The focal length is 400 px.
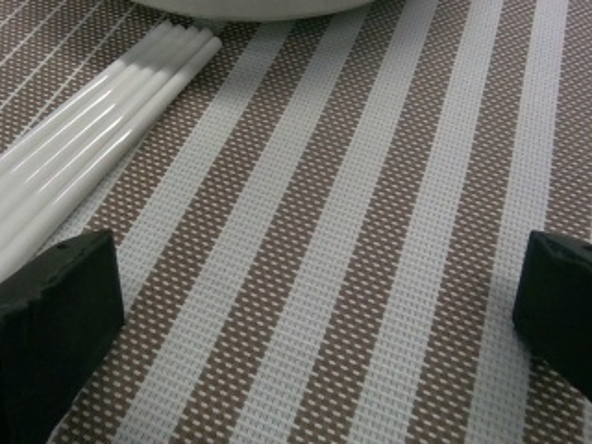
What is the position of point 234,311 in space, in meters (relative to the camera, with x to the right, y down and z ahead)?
(-0.015, 0.021, 0.095)

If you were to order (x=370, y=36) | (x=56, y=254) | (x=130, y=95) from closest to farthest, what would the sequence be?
(x=56, y=254) < (x=130, y=95) < (x=370, y=36)

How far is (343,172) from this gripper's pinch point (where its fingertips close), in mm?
22

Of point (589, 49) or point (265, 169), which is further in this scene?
point (589, 49)

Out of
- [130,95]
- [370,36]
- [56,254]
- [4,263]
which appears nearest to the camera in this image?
[56,254]

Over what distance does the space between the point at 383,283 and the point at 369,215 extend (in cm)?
1.9

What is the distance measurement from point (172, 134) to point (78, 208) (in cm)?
3.4

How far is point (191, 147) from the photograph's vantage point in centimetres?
11.7

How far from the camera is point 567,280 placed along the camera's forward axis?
0.07 meters

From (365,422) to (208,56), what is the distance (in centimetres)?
11.3

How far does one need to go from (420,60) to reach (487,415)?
0.354 ft

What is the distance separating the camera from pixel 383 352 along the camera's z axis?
0.302 ft

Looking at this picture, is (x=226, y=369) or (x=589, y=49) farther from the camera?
(x=589, y=49)

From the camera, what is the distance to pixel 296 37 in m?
0.14

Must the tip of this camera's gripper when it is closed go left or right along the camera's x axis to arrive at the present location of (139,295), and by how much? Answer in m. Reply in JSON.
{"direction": "left", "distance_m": 0.042}

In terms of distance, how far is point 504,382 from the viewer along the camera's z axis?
90 mm

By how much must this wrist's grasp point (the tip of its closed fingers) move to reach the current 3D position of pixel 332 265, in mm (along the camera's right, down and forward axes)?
(5, 5, -11)

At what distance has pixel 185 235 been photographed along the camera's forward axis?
104mm

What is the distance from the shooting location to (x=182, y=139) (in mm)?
118

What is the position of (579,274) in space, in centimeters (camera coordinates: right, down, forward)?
(4.8, 0.9, 6.9)

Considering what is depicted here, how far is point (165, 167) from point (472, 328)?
3.54 inches

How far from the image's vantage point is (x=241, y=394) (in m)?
0.09

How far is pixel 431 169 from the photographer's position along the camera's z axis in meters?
0.12

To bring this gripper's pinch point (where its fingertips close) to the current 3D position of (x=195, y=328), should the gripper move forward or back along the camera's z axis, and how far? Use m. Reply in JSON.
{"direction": "back", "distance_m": 0.020}

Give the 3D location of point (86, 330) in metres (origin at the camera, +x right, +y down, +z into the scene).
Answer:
(-0.037, 0.019, 0.069)

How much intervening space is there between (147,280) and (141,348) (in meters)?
0.02

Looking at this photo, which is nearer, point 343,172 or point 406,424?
point 406,424
